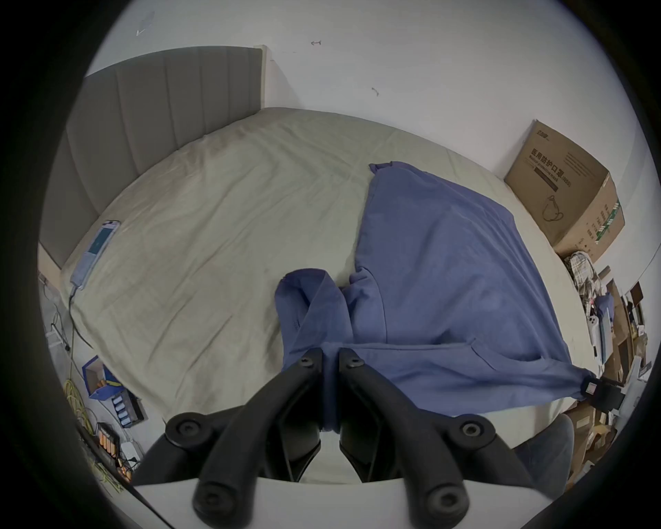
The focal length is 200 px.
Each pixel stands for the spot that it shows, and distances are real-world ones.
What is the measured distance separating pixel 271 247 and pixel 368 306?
137 millimetres

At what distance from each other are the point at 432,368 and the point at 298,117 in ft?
3.001

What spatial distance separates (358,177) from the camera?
379 millimetres

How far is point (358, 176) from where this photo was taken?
384 mm

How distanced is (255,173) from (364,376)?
38.6 cm

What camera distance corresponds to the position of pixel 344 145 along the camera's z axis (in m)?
0.491

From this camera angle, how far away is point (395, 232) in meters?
0.283

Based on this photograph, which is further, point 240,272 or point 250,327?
point 240,272

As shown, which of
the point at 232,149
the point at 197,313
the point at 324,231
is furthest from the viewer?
the point at 232,149

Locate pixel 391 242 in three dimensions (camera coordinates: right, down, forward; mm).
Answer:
(86, -32, 270)

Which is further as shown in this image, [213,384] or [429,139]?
[429,139]

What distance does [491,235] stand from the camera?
1.101 ft

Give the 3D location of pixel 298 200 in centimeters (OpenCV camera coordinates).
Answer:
(-5.1, -10.3, 30.1)

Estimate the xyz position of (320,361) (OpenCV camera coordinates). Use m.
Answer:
(-0.005, 0.047, 0.087)

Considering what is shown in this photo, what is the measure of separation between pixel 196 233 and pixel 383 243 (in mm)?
267

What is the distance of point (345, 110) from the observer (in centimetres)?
81.8

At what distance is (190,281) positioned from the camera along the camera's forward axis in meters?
0.191

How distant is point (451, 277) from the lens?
0.247m

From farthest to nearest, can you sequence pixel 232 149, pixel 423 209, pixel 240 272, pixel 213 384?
pixel 232 149
pixel 423 209
pixel 240 272
pixel 213 384

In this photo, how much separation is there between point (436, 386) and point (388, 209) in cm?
26.9

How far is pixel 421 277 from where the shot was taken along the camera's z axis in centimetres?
23.9

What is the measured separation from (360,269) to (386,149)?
19.81 inches
